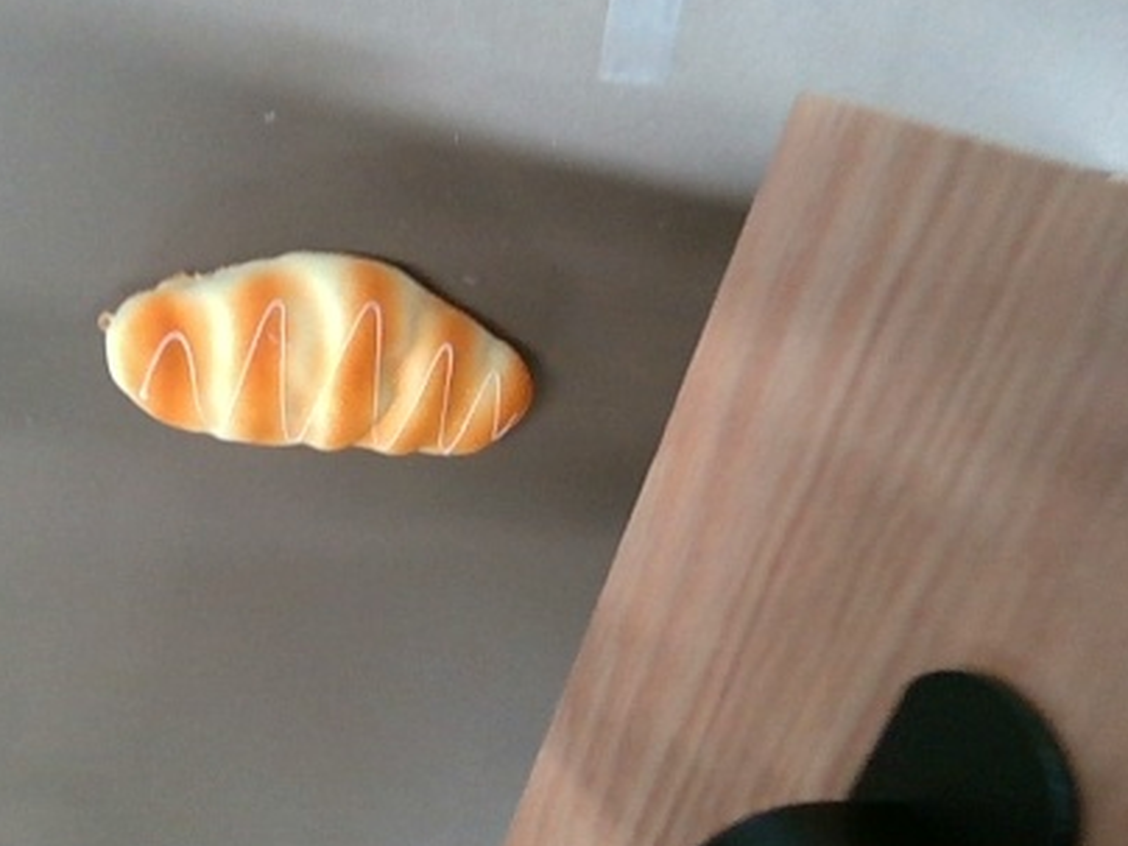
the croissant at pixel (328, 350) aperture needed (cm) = 5.9
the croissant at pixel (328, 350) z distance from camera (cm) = 32.4
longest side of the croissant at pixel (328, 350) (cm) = 13.3
